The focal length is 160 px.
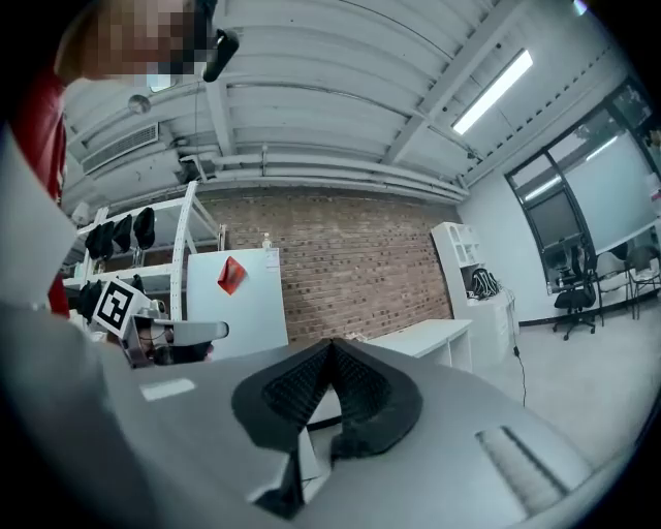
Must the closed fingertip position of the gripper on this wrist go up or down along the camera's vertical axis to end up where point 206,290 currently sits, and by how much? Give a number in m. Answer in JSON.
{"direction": "down", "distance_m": 0.092}

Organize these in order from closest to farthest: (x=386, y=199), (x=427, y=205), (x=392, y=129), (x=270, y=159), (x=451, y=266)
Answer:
1. (x=270, y=159)
2. (x=392, y=129)
3. (x=451, y=266)
4. (x=386, y=199)
5. (x=427, y=205)

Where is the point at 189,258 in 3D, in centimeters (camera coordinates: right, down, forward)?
(-76.8, -1.8, 66.5)

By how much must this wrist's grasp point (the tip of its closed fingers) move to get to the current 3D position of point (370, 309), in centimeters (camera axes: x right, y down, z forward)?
(39.1, 42.7, 141.0)

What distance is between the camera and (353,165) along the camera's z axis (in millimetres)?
1496

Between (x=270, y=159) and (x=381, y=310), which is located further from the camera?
(x=381, y=310)

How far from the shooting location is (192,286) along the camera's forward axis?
25.04 inches

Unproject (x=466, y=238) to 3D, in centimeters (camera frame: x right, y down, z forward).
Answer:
(200.7, -36.0, 190.0)

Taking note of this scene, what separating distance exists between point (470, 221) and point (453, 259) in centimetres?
143.7

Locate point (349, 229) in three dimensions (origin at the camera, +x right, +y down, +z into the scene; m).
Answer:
(0.195, -0.364, 1.729)

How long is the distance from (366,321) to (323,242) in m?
0.91

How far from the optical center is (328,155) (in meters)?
1.76

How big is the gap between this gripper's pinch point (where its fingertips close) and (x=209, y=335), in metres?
0.18

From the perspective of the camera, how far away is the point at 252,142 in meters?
1.35

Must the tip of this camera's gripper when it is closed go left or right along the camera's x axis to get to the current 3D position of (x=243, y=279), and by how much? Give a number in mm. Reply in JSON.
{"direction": "left", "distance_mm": 443}

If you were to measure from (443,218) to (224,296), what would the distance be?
313.6 centimetres

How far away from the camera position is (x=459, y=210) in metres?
2.55

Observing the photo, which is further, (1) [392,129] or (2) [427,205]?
(2) [427,205]

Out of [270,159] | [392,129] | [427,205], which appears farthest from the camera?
[427,205]

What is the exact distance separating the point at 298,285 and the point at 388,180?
167.4cm

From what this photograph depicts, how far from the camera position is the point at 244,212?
4.801 feet

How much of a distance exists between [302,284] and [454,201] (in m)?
3.21

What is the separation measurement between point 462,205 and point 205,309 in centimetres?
394.6

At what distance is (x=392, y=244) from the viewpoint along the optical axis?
1840 mm

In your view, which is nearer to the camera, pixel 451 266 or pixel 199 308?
pixel 199 308

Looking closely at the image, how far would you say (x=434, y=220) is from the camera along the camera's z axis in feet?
7.35

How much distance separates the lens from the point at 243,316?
67.4 centimetres
